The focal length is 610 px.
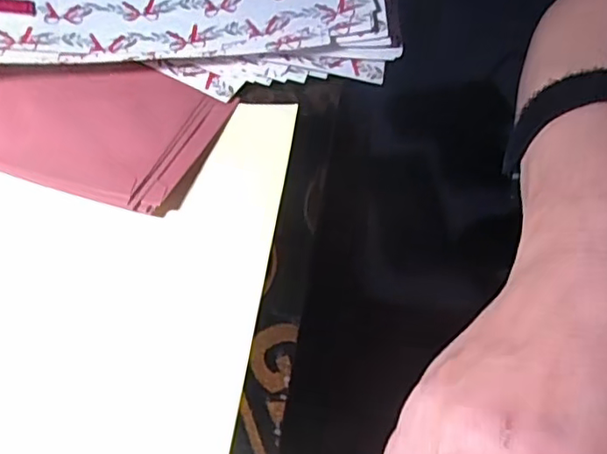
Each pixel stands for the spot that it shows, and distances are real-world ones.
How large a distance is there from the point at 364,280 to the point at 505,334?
1.579 ft

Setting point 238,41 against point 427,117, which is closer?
point 238,41

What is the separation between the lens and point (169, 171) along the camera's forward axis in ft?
0.963

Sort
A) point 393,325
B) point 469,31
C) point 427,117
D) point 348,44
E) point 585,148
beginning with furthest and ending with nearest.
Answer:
1. point 427,117
2. point 469,31
3. point 393,325
4. point 348,44
5. point 585,148

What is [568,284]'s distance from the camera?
0.186m

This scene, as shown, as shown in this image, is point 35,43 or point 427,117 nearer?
point 35,43

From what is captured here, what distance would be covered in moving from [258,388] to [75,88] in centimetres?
19.2

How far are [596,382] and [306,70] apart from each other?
236 millimetres

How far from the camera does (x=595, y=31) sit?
27.0cm

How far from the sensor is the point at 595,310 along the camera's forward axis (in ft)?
0.575

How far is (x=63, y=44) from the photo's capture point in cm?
30.4

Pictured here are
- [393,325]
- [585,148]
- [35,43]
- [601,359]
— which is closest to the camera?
[601,359]

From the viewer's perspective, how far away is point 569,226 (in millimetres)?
202

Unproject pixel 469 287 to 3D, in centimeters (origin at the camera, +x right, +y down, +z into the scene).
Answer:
(18.1, 6.5, 67.3)

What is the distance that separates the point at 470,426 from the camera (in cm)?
16.7

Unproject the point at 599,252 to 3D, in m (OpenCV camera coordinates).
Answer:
(0.090, 0.007, 0.188)

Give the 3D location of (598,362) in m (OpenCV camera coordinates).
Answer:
(0.077, 0.035, 0.164)

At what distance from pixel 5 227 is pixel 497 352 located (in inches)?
8.81

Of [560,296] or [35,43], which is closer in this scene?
[560,296]

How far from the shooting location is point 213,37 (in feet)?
1.074

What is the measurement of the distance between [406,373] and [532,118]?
0.403 metres

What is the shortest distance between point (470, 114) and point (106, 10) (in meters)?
0.616

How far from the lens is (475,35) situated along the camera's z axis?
72.5cm
